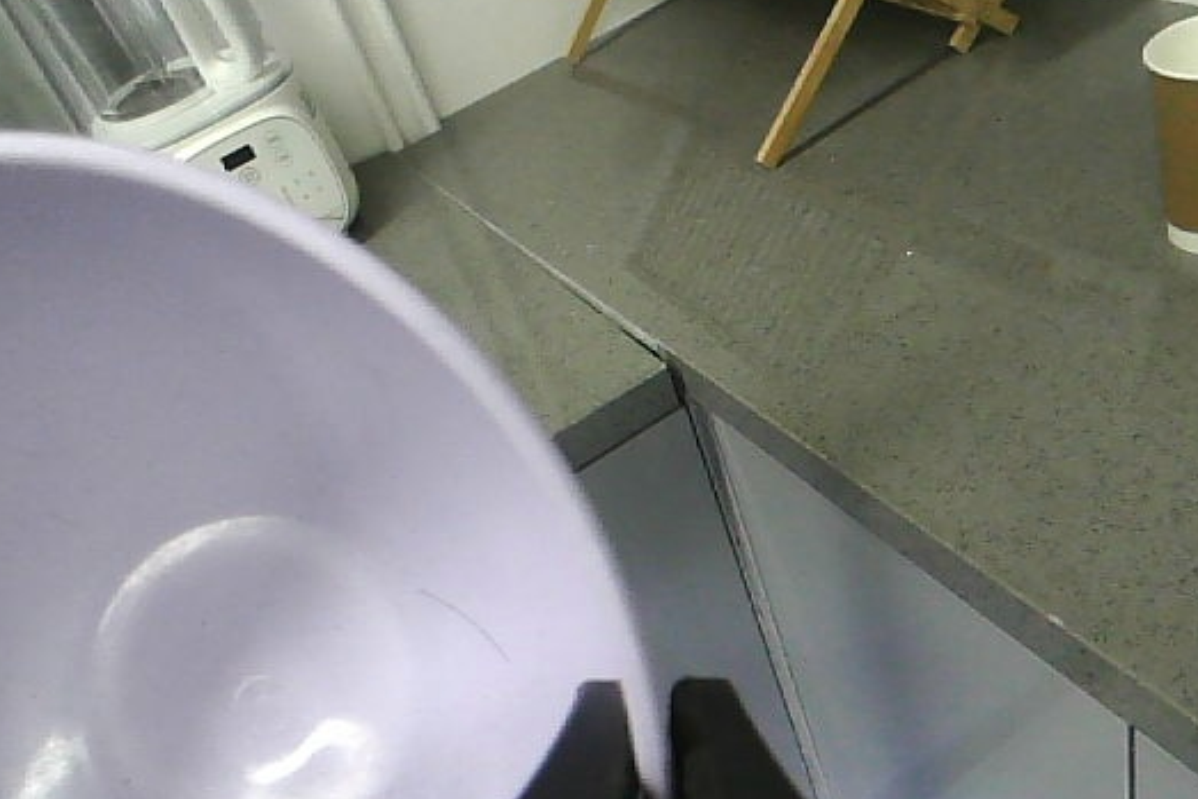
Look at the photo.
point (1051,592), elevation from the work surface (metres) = 0.000
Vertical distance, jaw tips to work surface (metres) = 0.370
